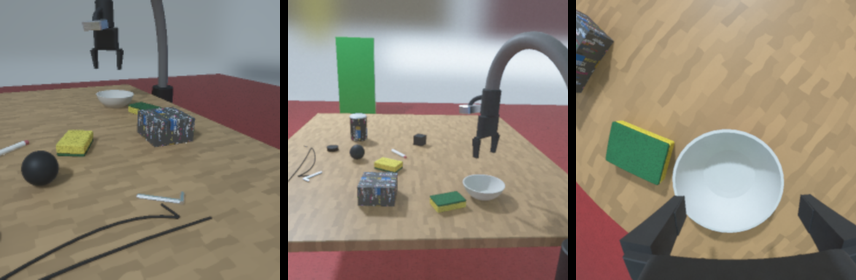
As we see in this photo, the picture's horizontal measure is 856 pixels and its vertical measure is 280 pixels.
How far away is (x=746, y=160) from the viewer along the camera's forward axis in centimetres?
23.2

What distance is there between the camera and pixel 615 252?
1.155 m

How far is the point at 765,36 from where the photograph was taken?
8.27 inches

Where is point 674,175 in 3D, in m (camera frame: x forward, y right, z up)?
(0.206, -0.047, -0.039)

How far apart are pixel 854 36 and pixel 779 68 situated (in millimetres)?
132

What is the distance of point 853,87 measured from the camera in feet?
0.667

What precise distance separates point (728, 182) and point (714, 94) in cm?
11.2

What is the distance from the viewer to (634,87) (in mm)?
240

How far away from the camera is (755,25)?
209 millimetres

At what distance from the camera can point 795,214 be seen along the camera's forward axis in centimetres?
24.0

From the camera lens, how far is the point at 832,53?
0.659 feet

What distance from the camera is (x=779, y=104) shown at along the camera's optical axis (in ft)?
0.725

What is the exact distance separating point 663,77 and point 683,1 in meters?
0.113

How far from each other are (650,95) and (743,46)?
13.5 centimetres

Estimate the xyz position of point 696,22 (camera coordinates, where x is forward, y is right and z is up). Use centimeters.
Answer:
(21.8, -2.8, 15.2)

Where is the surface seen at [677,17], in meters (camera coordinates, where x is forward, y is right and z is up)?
(0.219, -0.055, 0.165)
